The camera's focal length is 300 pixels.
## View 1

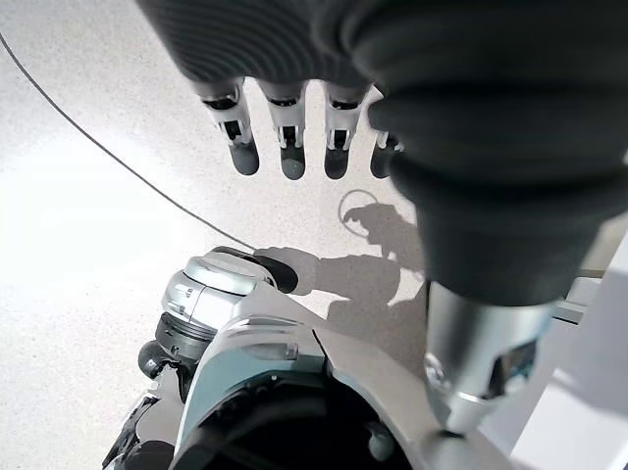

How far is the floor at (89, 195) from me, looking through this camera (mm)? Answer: Around 588 millimetres.
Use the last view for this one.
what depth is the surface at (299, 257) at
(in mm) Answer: Around 721 millimetres.
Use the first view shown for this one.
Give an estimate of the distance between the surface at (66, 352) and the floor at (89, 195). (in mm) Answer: Around 309 millimetres.
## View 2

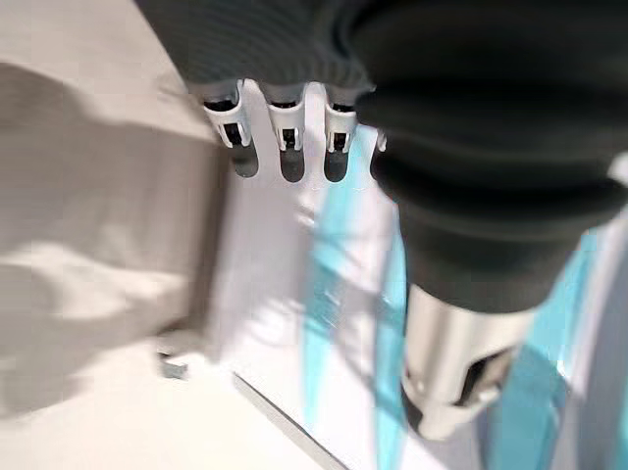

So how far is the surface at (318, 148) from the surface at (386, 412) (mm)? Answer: Around 350 millimetres.
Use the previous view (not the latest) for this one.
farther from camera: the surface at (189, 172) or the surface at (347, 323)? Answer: The surface at (347, 323).
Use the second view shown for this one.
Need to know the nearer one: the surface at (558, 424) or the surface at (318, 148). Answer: The surface at (558, 424).
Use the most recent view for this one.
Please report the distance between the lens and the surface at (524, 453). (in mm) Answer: Around 272 millimetres.
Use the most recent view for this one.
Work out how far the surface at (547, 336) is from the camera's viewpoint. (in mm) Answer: Around 264 millimetres.
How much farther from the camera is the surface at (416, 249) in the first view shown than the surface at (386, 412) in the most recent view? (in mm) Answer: 405 millimetres.
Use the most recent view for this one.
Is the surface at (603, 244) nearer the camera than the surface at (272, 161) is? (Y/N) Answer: Y.
